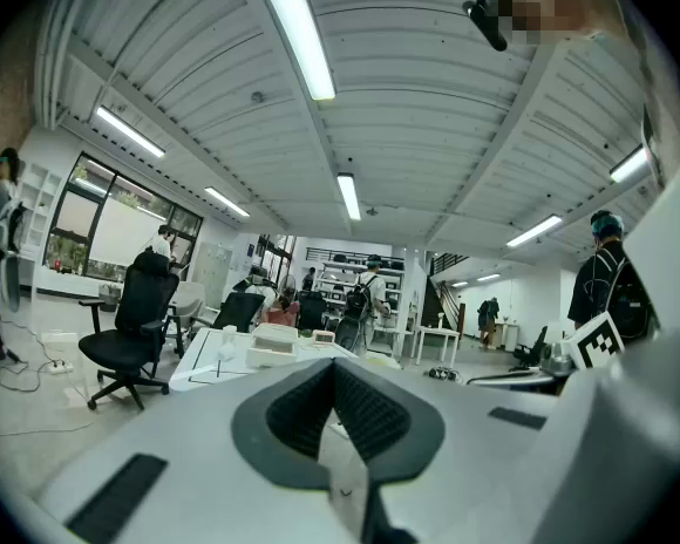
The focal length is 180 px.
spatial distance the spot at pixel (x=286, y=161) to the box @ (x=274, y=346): 8.4 ft
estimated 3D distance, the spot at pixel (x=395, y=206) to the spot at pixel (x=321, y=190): 4.3 ft
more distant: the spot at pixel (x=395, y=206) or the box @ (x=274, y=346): the spot at pixel (x=395, y=206)
